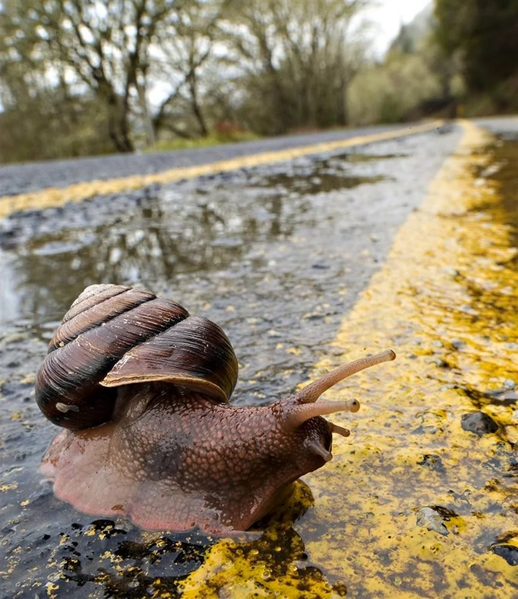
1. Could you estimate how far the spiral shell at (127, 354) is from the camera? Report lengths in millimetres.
133 millimetres.
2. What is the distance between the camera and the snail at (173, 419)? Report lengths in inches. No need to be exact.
5 inches.
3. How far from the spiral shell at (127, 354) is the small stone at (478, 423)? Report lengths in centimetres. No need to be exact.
6 centimetres.
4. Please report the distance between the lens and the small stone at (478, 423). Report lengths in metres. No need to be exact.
0.13 metres.
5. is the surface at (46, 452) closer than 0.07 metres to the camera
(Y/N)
N.
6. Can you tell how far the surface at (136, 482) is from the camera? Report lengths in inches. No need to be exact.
5 inches.
